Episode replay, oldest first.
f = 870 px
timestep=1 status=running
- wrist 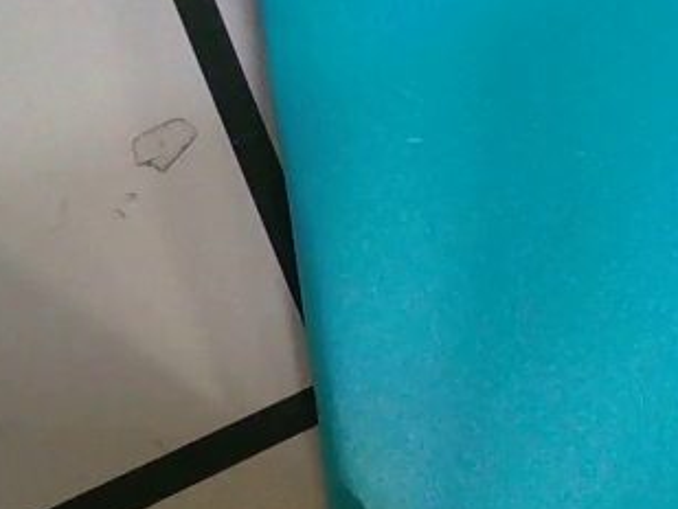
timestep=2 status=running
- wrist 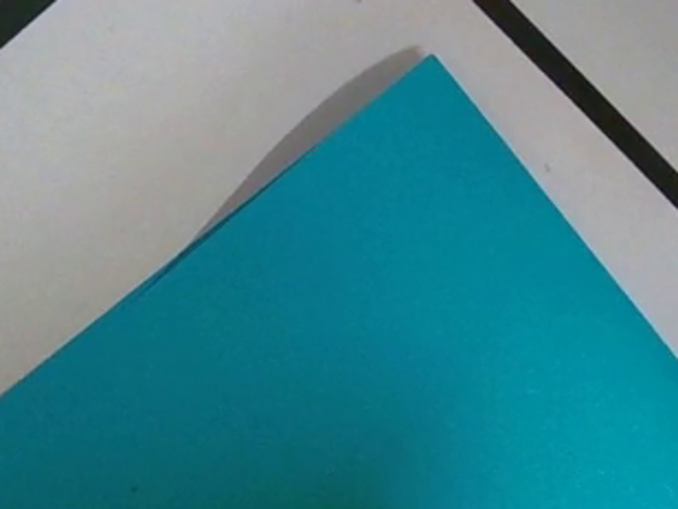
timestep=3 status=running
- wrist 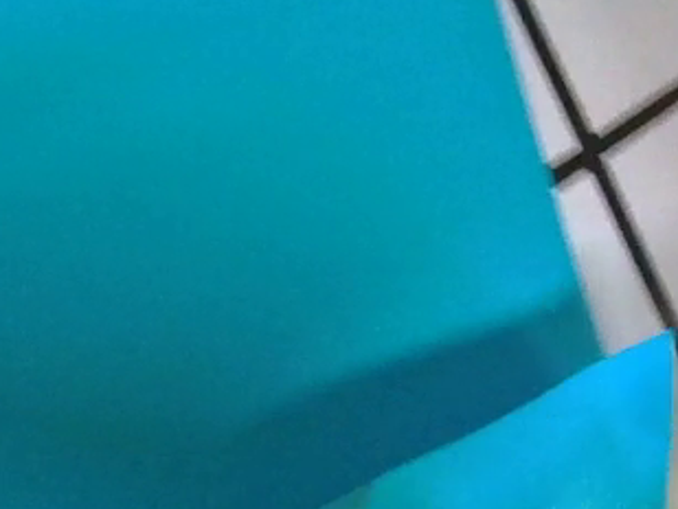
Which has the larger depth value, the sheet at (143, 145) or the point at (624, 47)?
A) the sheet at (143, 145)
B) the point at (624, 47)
B)
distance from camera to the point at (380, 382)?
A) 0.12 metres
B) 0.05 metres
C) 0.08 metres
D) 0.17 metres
A)
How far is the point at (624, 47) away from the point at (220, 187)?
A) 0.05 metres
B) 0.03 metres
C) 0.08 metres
C)
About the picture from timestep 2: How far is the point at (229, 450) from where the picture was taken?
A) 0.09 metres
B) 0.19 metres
A)
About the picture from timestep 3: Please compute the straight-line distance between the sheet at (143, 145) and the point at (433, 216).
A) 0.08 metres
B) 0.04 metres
B)
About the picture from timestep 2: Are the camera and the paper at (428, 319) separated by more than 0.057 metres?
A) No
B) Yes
B)
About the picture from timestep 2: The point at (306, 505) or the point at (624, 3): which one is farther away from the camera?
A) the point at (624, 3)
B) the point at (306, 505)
A)
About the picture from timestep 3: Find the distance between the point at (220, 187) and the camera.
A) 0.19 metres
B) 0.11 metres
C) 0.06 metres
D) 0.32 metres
B)
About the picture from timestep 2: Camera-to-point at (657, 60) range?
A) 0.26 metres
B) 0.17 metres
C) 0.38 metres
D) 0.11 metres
D)
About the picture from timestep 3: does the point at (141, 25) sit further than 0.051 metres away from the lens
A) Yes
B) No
A)
